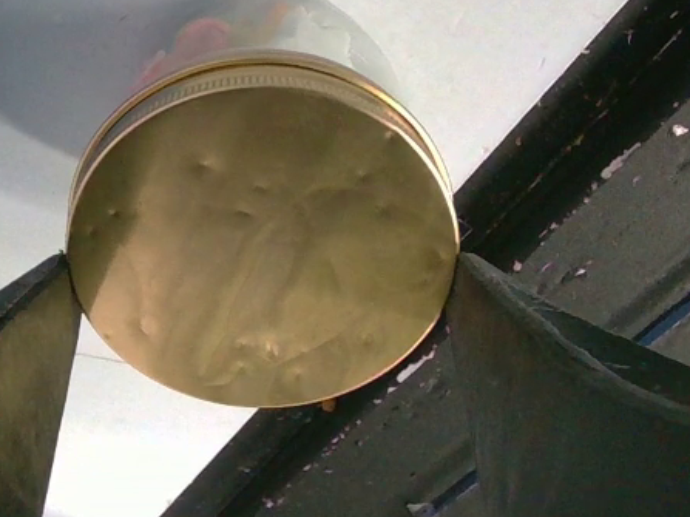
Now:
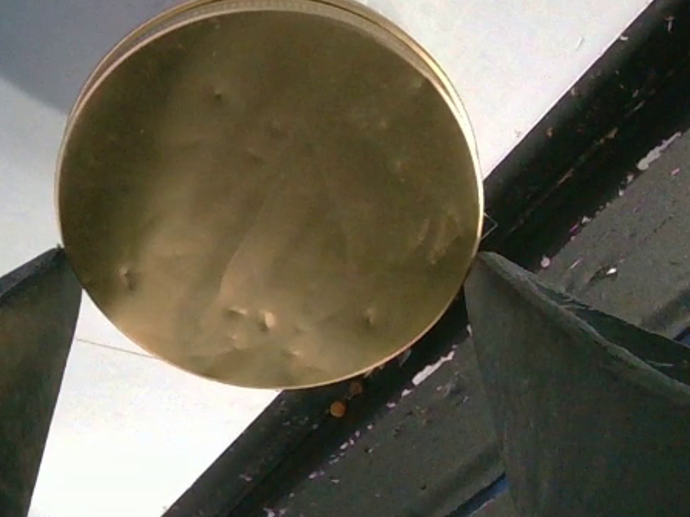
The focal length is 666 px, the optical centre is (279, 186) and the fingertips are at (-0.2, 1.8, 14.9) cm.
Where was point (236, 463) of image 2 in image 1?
[235, 457]
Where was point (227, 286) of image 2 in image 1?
[232, 324]
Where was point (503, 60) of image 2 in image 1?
[470, 83]
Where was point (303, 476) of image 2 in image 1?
[298, 468]
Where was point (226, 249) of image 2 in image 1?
[226, 293]
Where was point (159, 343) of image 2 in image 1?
[175, 378]
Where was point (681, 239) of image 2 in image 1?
[645, 240]
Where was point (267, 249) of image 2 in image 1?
[265, 290]
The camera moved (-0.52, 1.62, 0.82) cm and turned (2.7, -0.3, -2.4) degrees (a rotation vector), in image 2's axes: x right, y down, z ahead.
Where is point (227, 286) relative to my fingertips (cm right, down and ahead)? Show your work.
Same point in image 1: (232, 324)
Lens distortion: small
Corrected for the turn = (232, 324) rotated by (-2.7, 0.3, 2.4) degrees = (229, 355)
Shift in y = 355 − 286 = 69 px
Pixels from centre = 355 − 186 = 169 px
Depth = (focal length × move down − pixels from centre × move ahead) / shift = (666 × 1.62 − 169 × 0.82) / 69 = (1078.92 − 138.58) / 69 = 940.34 / 69 = 13.6 cm
Right of the camera = (x − centre x) × depth / focal length = (227 − 279) × 13.6 / 666 = -1.1 cm
Down from the camera = (y − centre y) × depth / focal length = (286 − 186) × 13.6 / 666 = 2.0 cm
Offset = (right, down, depth) − fingertips = (-1.1, 2.0, 13.6) − (-0.2, 1.8, 14.9) = (-0.9, 0.2, -1.3) cm
Between the fingers? yes
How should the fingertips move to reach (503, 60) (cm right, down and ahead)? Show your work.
Same point in image 1: (470, 83)
Lens distortion: small
Corrected for the turn = (470, 83) rotated by (-2.7, 0.3, 2.4) degrees = (476, 123)
Shift in y = 123 − 60 = 63 px
Pixels from centre = 123 − 186 = -63 px
Depth = (focal length × move down − pixels from centre × move ahead) / shift = (666 × 1.62 − (-63) × 0.82) / 63 = (1078.92 − (-51.66)) / 63 = 1130.58 / 63 = 17.9 cm
Right of the camera = (x − centre x) × depth / focal length = (503 − 279) × 17.9 / 666 = 6.0 cm
Down from the camera = (y − centre y) × depth / focal length = (60 − 186) × 17.9 / 666 = -3.4 cm
Offset = (right, down, depth) − fingertips = (6.0, -3.4, 17.9) − (-0.2, 1.8, 14.9) = (6.2, -5.2, 3.0) cm
Between the fingers? no
